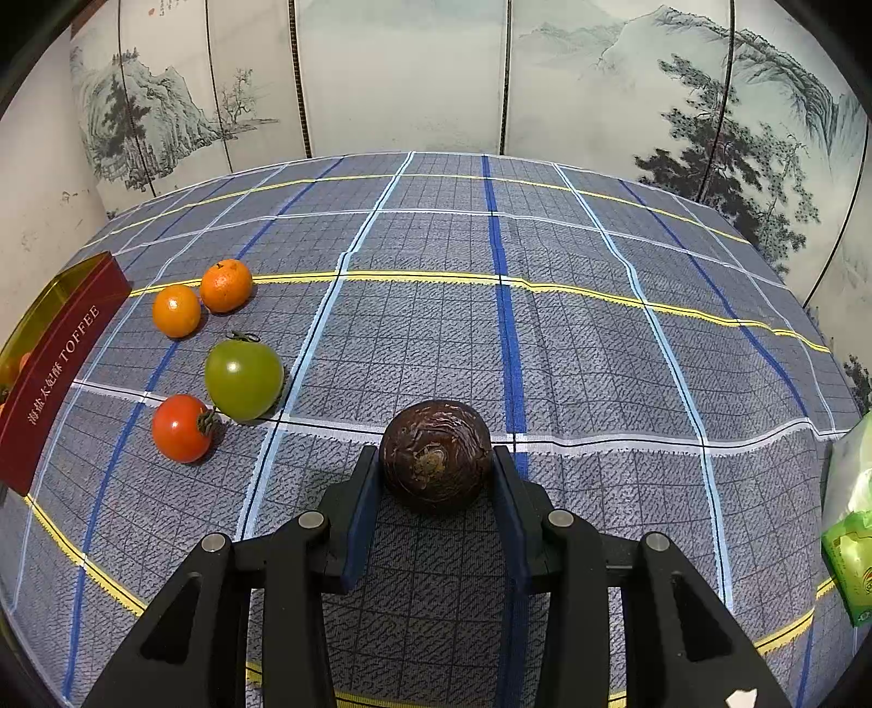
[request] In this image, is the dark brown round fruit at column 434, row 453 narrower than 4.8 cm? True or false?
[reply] true
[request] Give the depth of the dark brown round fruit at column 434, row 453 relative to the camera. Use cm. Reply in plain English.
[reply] The z-distance from the camera to the dark brown round fruit at column 434, row 453 is 10.1 cm.
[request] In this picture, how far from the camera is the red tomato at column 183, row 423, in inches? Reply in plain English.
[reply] The depth of the red tomato at column 183, row 423 is 4.3 in.
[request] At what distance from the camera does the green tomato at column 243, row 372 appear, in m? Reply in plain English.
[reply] Seen from the camera, the green tomato at column 243, row 372 lies at a depth of 0.120 m.
